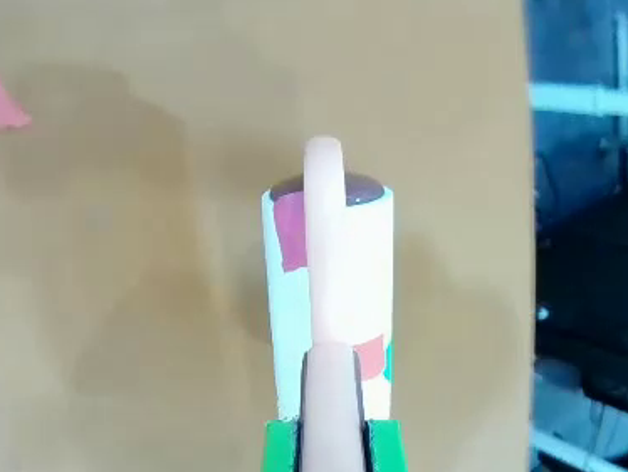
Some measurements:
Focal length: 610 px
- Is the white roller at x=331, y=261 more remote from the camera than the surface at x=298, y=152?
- No
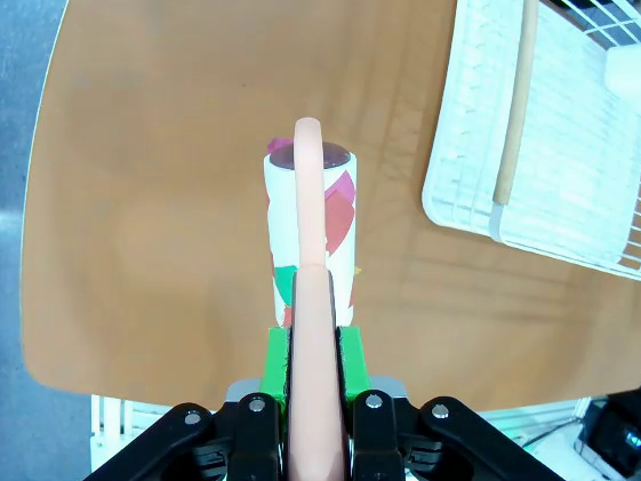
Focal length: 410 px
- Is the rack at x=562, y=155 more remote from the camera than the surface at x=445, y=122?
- Yes
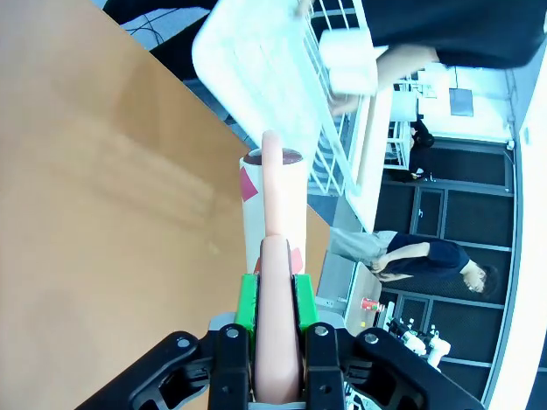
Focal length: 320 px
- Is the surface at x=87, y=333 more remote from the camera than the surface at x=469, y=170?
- No
